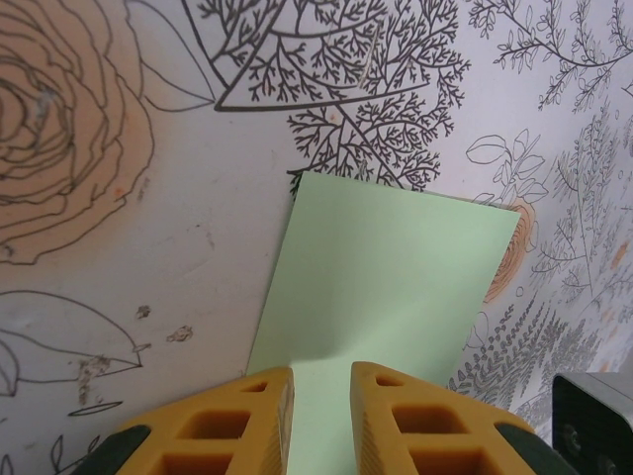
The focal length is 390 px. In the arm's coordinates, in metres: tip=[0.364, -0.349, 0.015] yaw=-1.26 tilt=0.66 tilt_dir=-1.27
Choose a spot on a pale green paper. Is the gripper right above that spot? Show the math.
Pale green paper: at (386, 271)
Going straight down, the gripper lands at: (308, 371)
Gap right in the picture ≈ 0.025 m
Gap up in the picture ≈ 0.020 m
Picture right, in the arm's axes = (cos(yaw), sin(yaw)) = (cos(-1.26), sin(-1.26)) = (0.306, -0.952)
Picture up, in the arm's axes = (-sin(yaw), cos(yaw)) = (0.952, 0.306)
Move = gap right · picture right + gap up · picture up = 0.025 · (0.306, -0.952) + 0.020 · (0.952, 0.306) = (0.027, -0.018) m
Goal = tip + move = (0.364, -0.349) + (0.027, -0.018) = (0.391, -0.367) m
Length of the move = √(0.027² + (-0.018)²) = 0.032 m
Lined up (within 0.02 m)? 0.032 ≥ 0.02, so no
